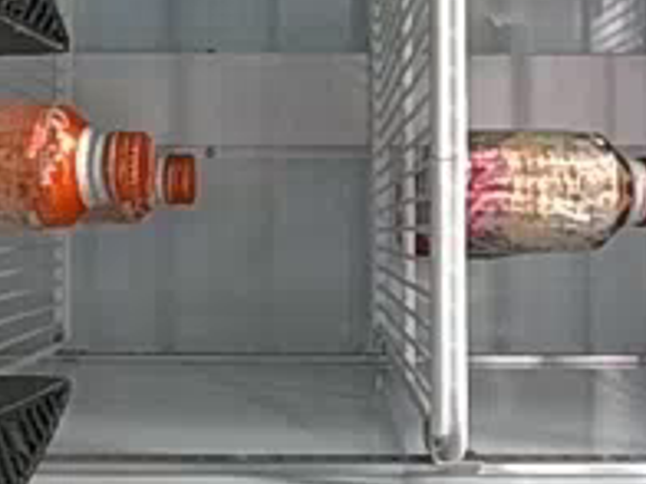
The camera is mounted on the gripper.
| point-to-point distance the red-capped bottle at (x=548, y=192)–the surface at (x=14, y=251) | 44.2cm |
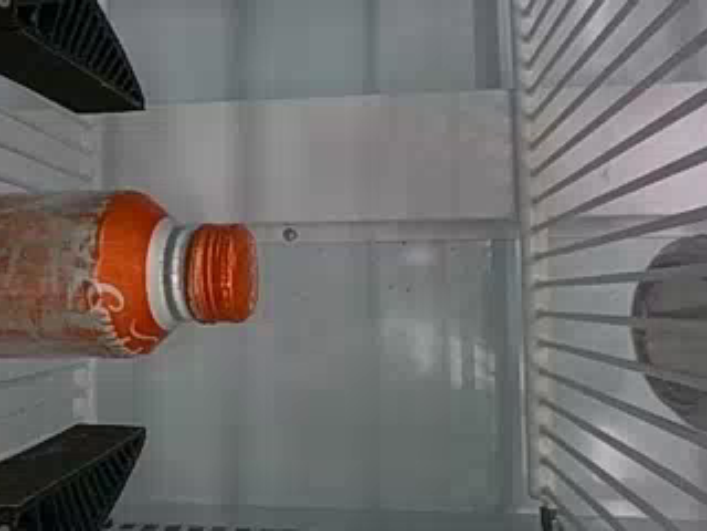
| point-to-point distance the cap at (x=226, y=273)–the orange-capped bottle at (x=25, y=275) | 6.5cm |
